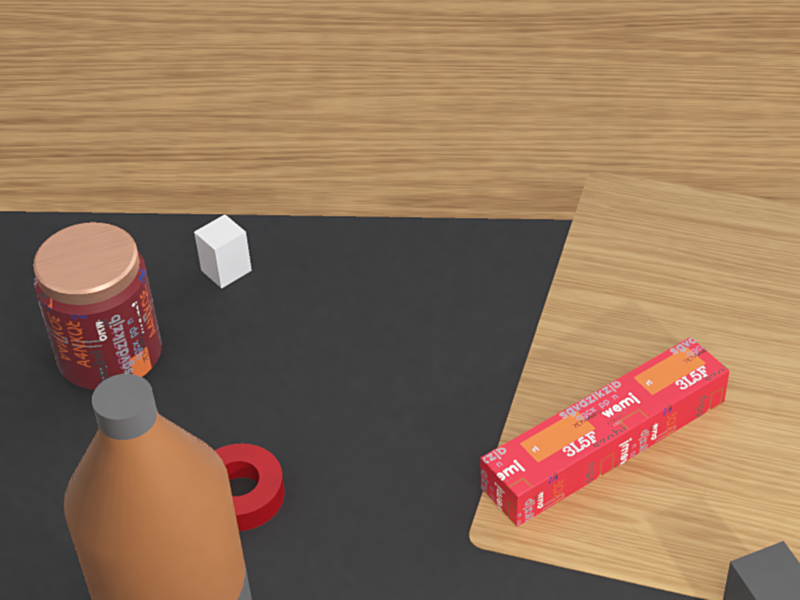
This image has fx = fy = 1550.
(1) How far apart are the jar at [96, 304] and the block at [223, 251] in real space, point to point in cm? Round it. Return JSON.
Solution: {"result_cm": 15}
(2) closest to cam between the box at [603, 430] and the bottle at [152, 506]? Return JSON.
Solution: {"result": "bottle"}
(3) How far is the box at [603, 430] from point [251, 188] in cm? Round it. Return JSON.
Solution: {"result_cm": 157}
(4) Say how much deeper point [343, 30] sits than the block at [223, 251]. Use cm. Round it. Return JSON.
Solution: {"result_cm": 166}
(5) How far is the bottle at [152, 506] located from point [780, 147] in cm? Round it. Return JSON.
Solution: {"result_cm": 201}
